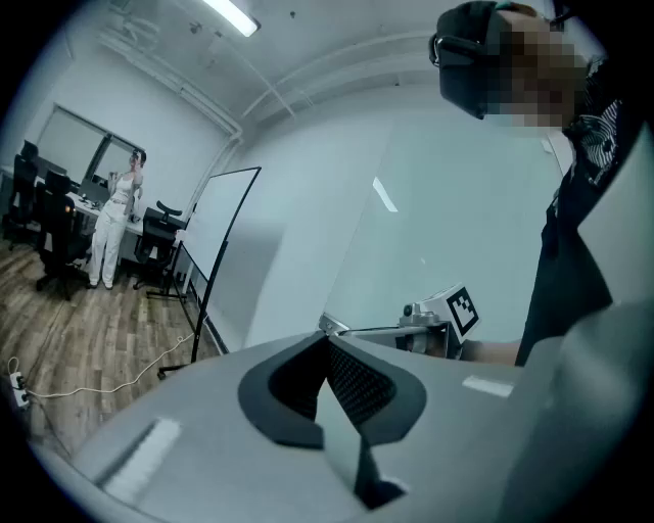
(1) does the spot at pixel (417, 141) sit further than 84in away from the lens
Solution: no
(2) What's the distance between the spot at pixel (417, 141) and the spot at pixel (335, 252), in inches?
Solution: roughly 40.3in
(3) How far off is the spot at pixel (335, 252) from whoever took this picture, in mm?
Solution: roughly 896mm
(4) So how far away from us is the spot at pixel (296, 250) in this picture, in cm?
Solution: roughly 100.9cm
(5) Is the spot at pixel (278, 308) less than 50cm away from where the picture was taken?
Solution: no
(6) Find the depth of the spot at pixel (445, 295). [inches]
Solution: roughly 6.8in
